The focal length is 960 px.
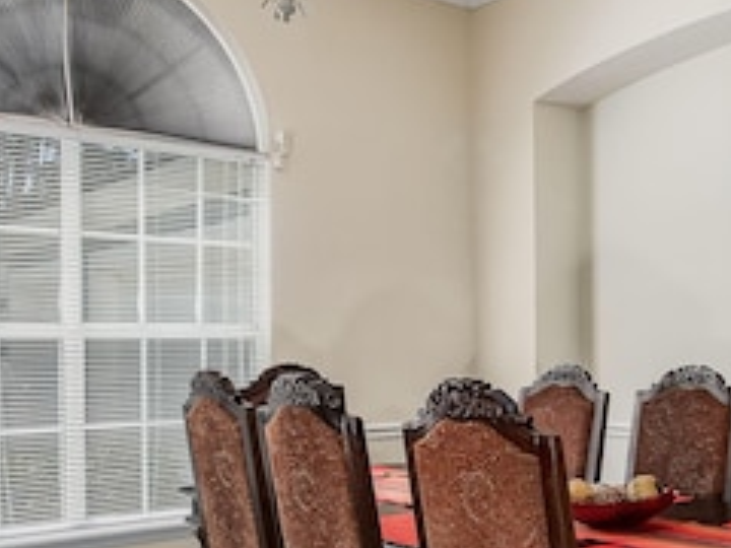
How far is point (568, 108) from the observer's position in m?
4.63

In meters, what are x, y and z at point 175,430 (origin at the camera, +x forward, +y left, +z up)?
(4.15, 0.74, -0.65)

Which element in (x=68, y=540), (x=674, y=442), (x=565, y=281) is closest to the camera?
(x=674, y=442)

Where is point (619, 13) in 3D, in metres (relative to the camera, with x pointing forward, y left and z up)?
(4.08, -1.09, 1.10)

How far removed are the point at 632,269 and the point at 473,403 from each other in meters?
2.77

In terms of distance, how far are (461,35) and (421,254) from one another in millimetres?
1142

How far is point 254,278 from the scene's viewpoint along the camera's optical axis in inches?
170

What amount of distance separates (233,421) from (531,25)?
8.73 feet

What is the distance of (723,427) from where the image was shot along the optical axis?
2929 millimetres

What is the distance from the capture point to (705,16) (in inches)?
144

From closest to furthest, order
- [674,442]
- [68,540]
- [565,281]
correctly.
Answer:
[674,442], [68,540], [565,281]

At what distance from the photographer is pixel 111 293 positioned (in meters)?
4.03

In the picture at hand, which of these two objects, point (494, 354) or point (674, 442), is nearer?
point (674, 442)

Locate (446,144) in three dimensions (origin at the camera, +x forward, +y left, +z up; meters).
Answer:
(4.83, -0.42, 0.63)

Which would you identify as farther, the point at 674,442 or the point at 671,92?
the point at 671,92

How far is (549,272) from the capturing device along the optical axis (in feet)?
14.7

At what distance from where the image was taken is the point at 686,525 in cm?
235

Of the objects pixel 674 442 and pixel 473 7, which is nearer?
pixel 674 442

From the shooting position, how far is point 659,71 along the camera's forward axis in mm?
4273

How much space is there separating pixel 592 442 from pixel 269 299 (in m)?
1.59

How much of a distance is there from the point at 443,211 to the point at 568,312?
2.58ft

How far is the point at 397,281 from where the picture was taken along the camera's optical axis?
181 inches

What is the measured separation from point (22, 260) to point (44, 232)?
128 mm
